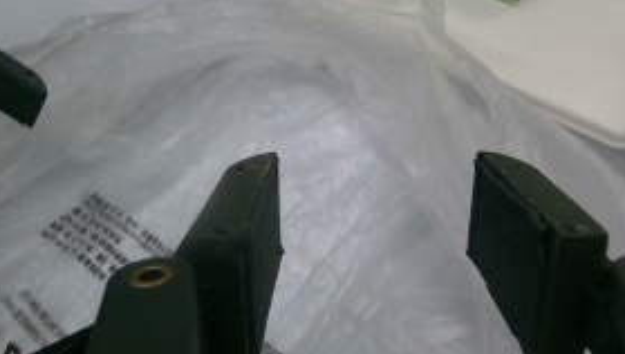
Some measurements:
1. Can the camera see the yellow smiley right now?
No.
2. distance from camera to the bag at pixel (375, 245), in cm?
Roughly 20 cm.
